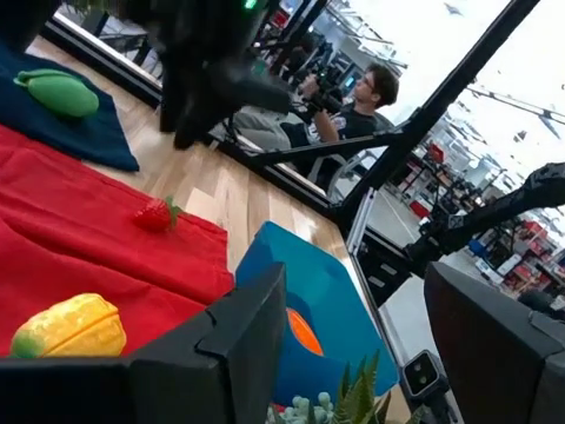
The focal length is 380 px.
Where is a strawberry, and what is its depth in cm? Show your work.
Pixel: (154, 218)
Edge pixels: (143, 229), (173, 205)
Apparent size = sqrt((173 - 143)^2 + (229 - 205)^2) = 38 px
True size ≈ 3.7 cm
Depth = focal length * true size / apparent size = 380 * 3.7 / 38 = 37.0 cm
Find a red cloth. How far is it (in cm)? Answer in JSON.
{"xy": [50, 245], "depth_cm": 28.8}
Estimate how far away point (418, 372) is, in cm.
46.6
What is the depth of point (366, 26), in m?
3.731
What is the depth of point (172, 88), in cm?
33.7
